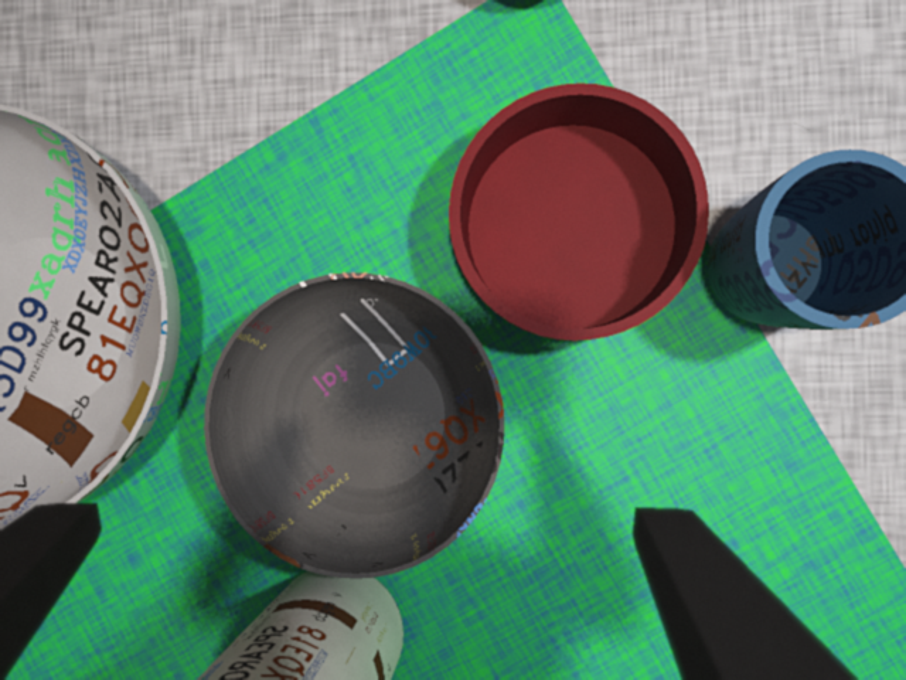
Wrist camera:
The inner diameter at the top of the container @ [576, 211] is 81 millimeters.
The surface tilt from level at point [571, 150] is 0°.
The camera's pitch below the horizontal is 85°.
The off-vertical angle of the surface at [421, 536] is 26°.
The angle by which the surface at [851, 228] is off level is 87°.
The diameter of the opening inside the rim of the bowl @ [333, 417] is 102 millimeters.
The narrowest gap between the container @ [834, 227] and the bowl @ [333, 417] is 85 millimeters.
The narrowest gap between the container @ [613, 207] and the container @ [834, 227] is 7 millimeters.
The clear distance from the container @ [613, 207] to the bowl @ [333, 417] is 10 millimeters.
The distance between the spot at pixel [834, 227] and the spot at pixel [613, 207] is 78 millimeters.
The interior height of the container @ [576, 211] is 34 millimeters.
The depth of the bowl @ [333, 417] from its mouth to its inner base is 36 millimeters.
